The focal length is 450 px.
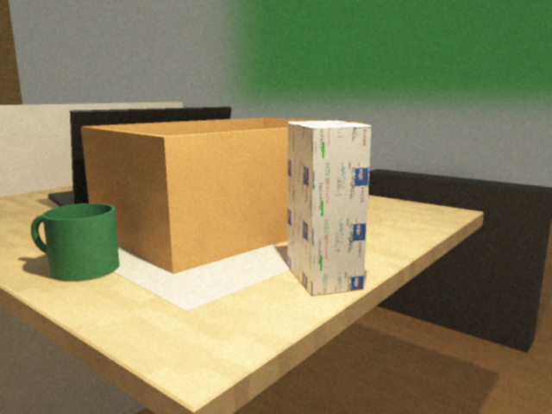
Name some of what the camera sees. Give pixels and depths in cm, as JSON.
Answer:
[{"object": "box", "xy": [328, 204], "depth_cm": 48.1}]

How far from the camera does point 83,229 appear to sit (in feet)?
1.750

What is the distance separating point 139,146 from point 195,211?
0.110 metres

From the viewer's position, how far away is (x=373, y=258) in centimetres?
61.8

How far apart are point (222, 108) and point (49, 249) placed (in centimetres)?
47.7

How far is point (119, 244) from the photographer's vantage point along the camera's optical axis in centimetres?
67.3

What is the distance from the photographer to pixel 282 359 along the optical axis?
401 mm

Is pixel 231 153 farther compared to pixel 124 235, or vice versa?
pixel 124 235

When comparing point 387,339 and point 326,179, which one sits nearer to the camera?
point 326,179

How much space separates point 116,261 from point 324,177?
29.4 cm

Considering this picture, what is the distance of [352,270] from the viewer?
50.7cm

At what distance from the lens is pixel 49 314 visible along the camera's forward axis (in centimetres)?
46.5

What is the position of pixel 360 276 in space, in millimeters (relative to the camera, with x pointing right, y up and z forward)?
(95, -79, 512)

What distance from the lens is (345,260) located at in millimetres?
502

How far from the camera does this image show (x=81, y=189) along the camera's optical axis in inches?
31.90

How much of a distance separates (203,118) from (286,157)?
11.94 inches

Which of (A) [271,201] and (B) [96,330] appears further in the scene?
(A) [271,201]

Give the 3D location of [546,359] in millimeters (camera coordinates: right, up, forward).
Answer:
(999, -562, 1670)
